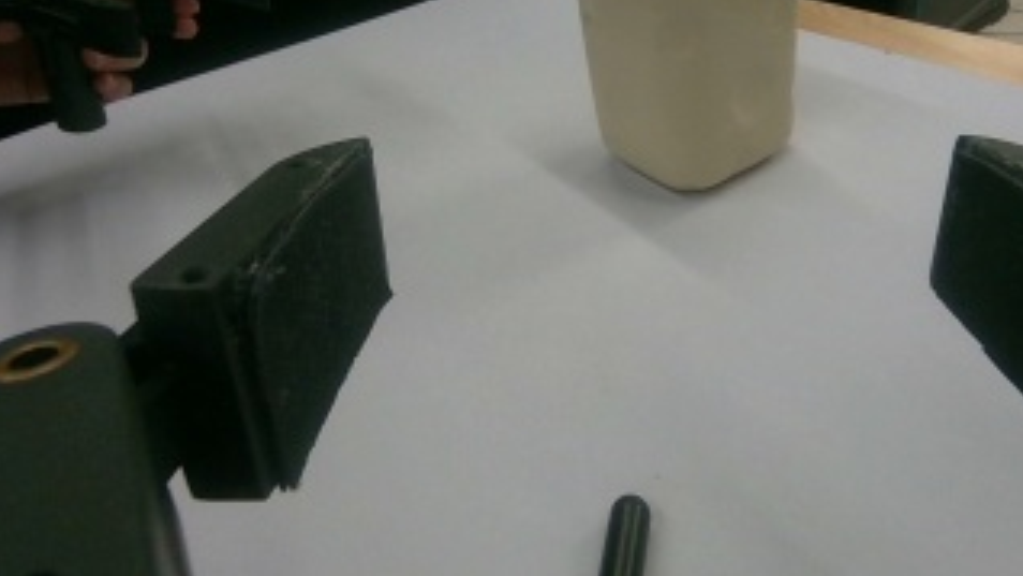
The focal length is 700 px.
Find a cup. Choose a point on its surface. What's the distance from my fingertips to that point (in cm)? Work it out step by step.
Where the fingertips would meet: at (665, 236), depth ≈ 11.2 cm
Cup: at (693, 49), depth ≈ 29.0 cm
Forward = object depth − fingertip depth = 29.0 − 11.2 = 17.8 cm
Right of the fingertips ≈ 2.5 cm
Down from the fingertips ≈ -6.7 cm
Total distance = √(forward² + right² + down²) = √(17.8² + 2.5² + (-6.7)²) = 19.2 cm
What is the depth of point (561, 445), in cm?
22.6
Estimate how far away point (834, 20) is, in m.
0.553
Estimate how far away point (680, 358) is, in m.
0.251
